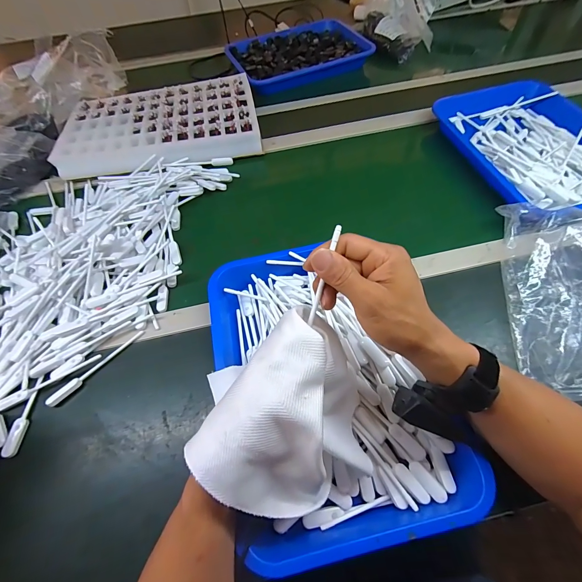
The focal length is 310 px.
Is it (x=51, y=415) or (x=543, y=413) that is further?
(x=51, y=415)

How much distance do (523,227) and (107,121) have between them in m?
0.847

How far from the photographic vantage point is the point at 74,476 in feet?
1.206

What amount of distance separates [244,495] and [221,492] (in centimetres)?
2.0

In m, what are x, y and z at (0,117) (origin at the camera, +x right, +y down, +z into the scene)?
(-0.706, -0.423, 0.744)

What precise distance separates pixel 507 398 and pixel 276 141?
2.104ft

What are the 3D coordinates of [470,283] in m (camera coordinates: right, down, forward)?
(0.280, -0.012, 0.477)

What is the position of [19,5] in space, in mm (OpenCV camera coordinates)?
(-918, -966, 1035)

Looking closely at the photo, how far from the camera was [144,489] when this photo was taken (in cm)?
36.1

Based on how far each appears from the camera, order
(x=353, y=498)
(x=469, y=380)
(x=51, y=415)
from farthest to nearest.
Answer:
(x=51, y=415) → (x=353, y=498) → (x=469, y=380)

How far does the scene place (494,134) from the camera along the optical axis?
0.616 meters

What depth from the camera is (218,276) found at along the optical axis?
449mm

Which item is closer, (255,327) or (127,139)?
(255,327)

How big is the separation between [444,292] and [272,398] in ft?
1.158

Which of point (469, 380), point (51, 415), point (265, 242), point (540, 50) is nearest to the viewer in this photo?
point (469, 380)

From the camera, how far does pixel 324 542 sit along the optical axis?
0.317 metres

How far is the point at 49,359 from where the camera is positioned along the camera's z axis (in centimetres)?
43.3

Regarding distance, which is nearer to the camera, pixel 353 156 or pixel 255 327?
pixel 255 327

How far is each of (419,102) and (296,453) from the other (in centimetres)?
96.2

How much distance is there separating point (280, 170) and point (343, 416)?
0.511 m

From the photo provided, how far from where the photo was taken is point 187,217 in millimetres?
591

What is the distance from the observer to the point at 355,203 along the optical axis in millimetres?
607

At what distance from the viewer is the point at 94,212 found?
0.533 metres
